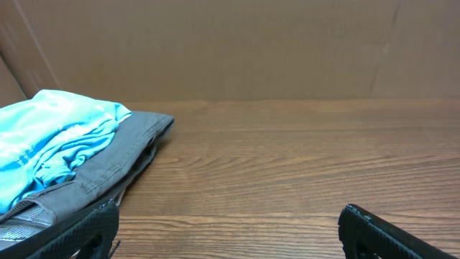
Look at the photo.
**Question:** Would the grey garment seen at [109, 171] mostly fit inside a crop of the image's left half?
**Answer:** Yes

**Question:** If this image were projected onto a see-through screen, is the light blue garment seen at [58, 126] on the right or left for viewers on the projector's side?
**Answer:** Left

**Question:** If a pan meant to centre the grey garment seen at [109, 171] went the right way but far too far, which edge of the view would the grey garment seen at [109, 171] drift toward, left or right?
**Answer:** Right

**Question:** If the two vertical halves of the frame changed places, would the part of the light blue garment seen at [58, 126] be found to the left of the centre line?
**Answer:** No

